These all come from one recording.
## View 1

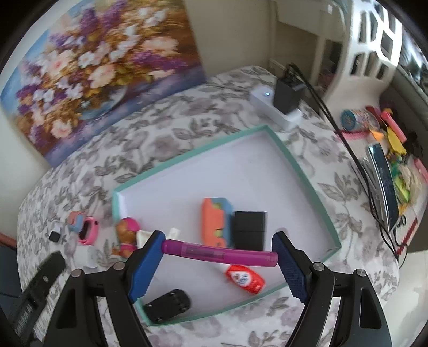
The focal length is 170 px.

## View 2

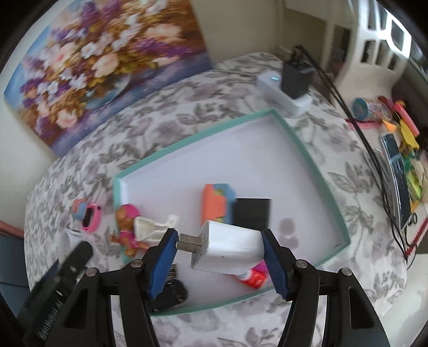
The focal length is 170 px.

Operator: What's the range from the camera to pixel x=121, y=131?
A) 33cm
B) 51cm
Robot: A
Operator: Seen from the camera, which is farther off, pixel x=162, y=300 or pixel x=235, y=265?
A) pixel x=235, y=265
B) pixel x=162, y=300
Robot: B
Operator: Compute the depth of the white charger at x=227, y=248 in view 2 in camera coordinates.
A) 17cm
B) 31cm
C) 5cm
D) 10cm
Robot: D
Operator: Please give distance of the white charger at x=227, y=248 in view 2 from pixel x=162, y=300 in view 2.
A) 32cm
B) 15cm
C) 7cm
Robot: B
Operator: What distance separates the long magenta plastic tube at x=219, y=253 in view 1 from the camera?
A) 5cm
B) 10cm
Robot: B
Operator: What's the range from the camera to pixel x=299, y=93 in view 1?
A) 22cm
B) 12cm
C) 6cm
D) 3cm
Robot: A
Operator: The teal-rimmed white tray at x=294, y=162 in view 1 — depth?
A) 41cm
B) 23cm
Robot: B
